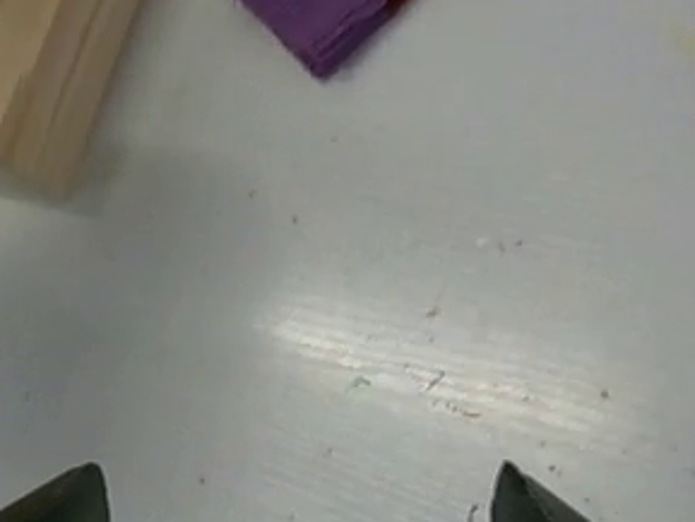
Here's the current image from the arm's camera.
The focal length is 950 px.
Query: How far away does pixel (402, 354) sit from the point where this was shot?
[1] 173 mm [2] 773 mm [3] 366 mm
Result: [3] 366 mm
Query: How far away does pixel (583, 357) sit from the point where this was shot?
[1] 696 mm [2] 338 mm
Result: [2] 338 mm
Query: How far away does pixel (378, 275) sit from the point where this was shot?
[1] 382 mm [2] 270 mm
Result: [1] 382 mm
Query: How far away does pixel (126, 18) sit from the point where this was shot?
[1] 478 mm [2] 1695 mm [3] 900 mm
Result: [1] 478 mm
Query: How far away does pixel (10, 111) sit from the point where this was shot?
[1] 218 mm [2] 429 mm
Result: [2] 429 mm
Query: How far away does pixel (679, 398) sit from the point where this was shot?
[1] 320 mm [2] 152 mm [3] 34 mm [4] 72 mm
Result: [1] 320 mm
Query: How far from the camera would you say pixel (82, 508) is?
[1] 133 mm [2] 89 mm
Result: [1] 133 mm
